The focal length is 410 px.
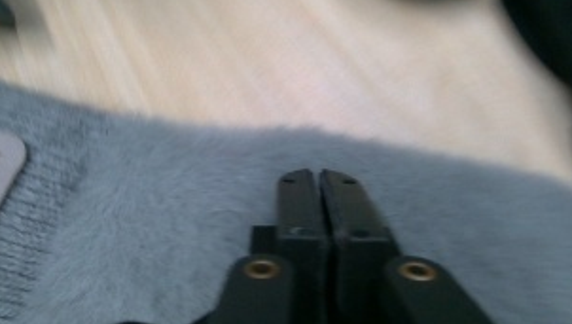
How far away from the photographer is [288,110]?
160mm

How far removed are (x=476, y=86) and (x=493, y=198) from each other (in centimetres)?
5.6

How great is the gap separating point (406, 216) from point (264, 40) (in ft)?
0.316

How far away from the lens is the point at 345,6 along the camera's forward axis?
18.3cm

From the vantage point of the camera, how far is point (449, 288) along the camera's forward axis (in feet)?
0.216

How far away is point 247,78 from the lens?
0.167 metres

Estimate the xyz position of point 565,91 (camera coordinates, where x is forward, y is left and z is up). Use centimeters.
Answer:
(16.3, -10.9, 2.7)

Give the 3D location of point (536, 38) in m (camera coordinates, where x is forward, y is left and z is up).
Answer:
(0.162, -0.097, 0.047)

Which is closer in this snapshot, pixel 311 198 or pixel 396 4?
pixel 311 198

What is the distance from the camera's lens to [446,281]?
0.222 feet

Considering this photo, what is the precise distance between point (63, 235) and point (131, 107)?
58 mm

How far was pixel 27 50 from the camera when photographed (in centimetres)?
17.6

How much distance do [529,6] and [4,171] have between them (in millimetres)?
207

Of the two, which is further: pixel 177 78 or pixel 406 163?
pixel 177 78

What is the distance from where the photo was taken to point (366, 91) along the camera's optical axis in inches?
6.44

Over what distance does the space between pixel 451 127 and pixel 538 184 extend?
36mm

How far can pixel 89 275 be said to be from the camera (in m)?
0.114

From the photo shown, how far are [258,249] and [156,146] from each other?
0.079 meters

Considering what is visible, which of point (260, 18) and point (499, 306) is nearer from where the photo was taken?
point (499, 306)

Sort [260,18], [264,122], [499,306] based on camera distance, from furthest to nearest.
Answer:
[260,18] → [264,122] → [499,306]

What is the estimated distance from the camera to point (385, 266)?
0.072 meters

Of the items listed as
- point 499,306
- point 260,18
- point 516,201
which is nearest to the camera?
point 499,306

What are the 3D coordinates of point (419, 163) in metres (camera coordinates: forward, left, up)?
(0.139, -0.045, -0.001)
